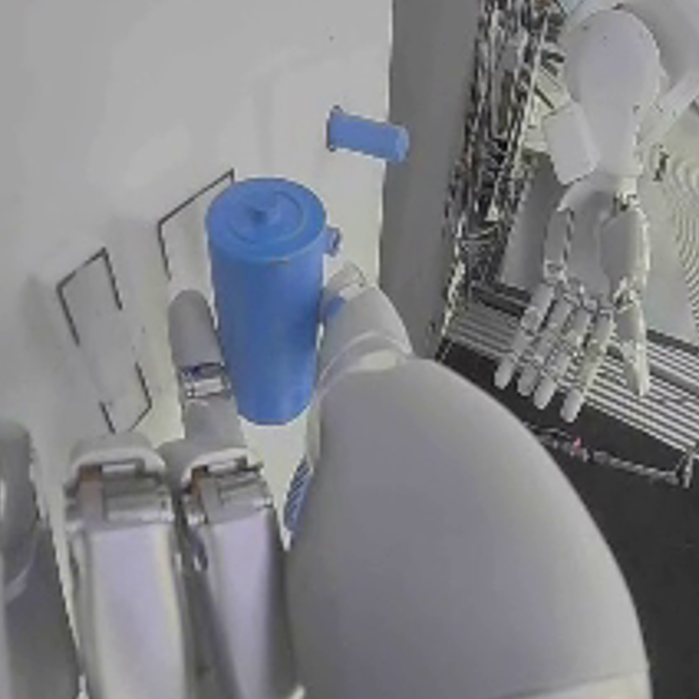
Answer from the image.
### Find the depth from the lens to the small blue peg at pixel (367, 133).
Around 23.0 centimetres

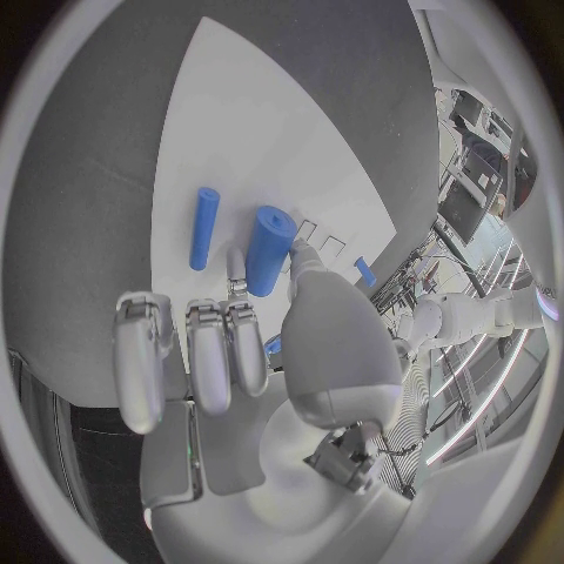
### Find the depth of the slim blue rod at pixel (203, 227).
Around 9.5 centimetres

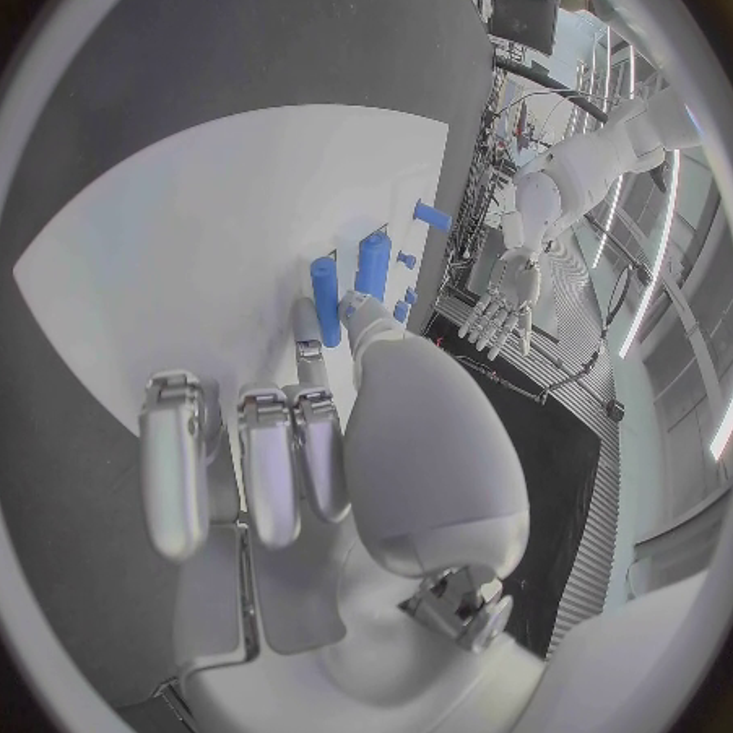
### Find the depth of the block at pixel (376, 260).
Around 14.7 centimetres

